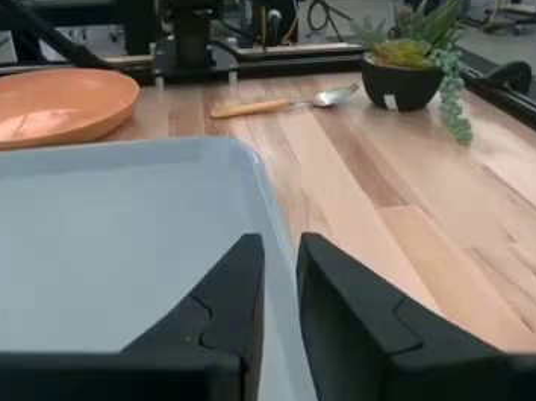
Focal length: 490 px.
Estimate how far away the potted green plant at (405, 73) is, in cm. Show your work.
Actual span ~ 11.4 cm
Edges: (362, 77), (461, 69)
Apparent span = sqrt((461 - 362)**2 + (77 - 69)**2) = 99 px
Depth = focal length * actual span / apparent span = 490 * 11.4 / 99 = 56.4 cm
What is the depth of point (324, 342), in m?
0.083
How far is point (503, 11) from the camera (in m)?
4.493
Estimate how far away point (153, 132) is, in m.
0.566
